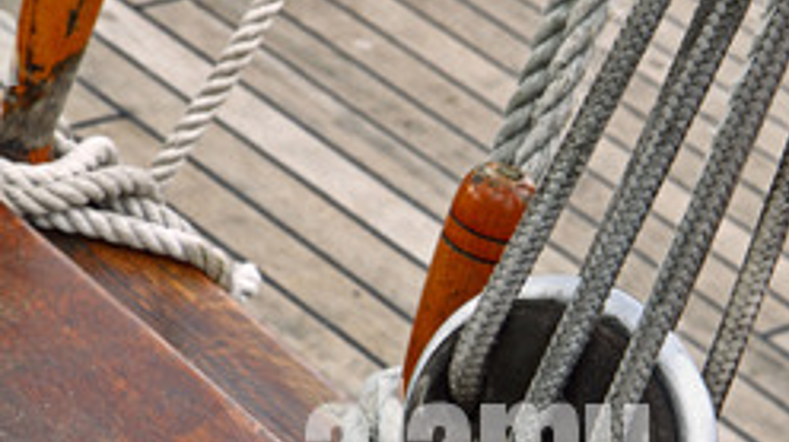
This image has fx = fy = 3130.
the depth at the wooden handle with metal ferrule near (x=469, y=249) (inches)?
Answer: 62.4 inches
